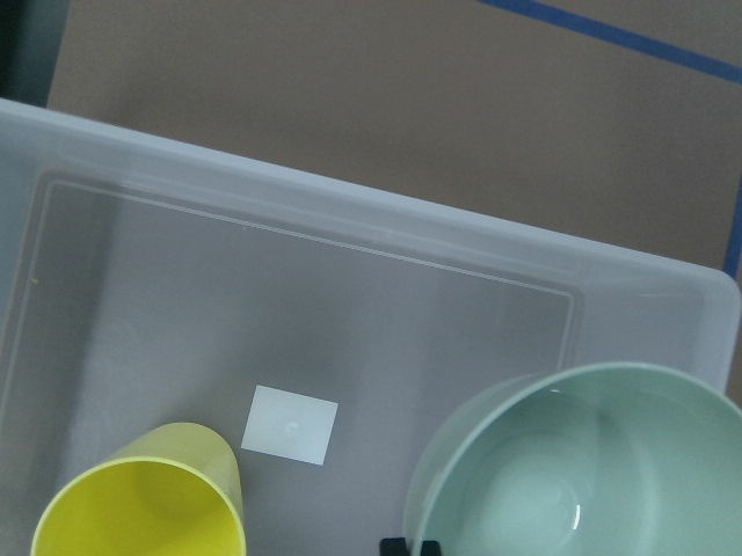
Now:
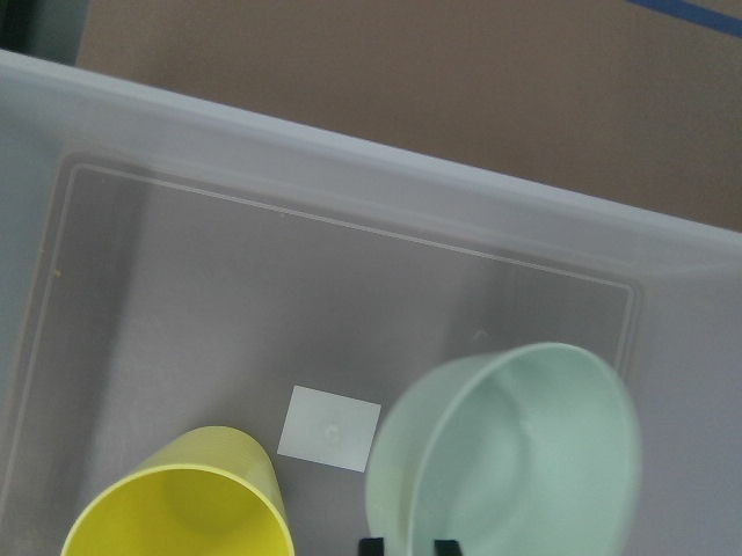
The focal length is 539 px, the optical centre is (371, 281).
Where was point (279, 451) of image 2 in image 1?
[243, 445]
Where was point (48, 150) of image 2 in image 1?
[25, 168]
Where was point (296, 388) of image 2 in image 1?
[258, 388]
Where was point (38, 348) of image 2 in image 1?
[18, 350]
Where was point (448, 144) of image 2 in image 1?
[400, 161]
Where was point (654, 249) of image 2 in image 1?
[578, 262]
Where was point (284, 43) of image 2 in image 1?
[246, 67]
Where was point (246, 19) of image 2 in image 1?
[210, 45]
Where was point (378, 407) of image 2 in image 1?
[336, 405]
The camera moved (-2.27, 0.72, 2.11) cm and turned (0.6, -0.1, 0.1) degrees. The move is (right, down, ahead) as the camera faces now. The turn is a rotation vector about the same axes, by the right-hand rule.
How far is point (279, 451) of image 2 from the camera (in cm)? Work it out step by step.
Match in image 1: (243, 445)
Lens distortion: small
With the camera's turn undone = (243, 445) rotated by (-0.6, 0.1, -0.1) degrees = (244, 451)
Shift in x = 244 - 279 = -35 px
Pixels from centre = 244 - 371 = -127 px
Depth = (focal length * move right - pixels from centre * move ahead) / shift = (539 * (-2.27) - (-127) * 2.11) / (-35) = (-1223.53 - (-267.97)) / (-35) = -955.56 / (-35) = 27.3 cm
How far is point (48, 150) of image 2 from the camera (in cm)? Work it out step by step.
Match in image 1: (25, 168)
Lens distortion: small
With the camera's turn undone = (25, 168) rotated by (-0.6, 0.1, -0.1) degrees = (27, 175)
Shift in y = 175 - 150 = 25 px
Pixels from centre = 175 - 281 = -106 px
Depth = (focal length * move down - pixels from centre * move ahead) / shift = (539 * 0.72 - (-106) * 2.11) / 25 = (388.08 - (-223.66)) / 25 = 611.74 / 25 = 24.5 cm
